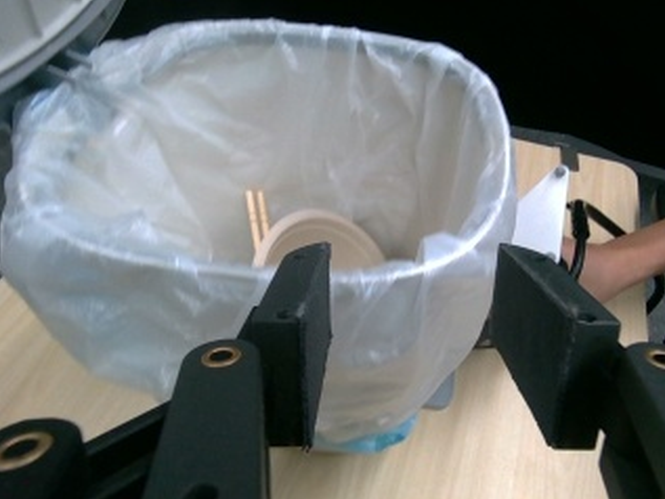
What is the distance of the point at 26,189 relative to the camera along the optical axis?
18.5cm

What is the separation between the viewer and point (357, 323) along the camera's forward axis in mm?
160

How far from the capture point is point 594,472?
32.9 centimetres

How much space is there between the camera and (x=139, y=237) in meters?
0.174

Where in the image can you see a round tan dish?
(324, 233)

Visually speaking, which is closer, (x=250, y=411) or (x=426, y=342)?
(x=250, y=411)

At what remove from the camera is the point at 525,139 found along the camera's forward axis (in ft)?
5.090

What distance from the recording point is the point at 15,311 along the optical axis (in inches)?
17.37

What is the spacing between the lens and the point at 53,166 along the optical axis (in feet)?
0.658

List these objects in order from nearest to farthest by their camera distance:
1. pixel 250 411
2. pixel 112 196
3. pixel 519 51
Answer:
1. pixel 250 411
2. pixel 112 196
3. pixel 519 51

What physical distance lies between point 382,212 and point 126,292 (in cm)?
22.3

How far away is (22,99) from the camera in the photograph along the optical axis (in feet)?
0.692

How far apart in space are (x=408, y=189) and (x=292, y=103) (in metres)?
0.100

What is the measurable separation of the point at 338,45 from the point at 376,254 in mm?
169

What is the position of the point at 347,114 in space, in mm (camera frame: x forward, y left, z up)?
(298, -10, 88)

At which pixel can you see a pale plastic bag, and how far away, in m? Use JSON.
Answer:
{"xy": [191, 135], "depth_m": 0.292}

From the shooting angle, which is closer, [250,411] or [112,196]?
[250,411]

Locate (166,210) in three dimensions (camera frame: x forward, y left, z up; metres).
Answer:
(0.280, 0.098, 0.023)

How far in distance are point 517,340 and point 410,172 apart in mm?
240
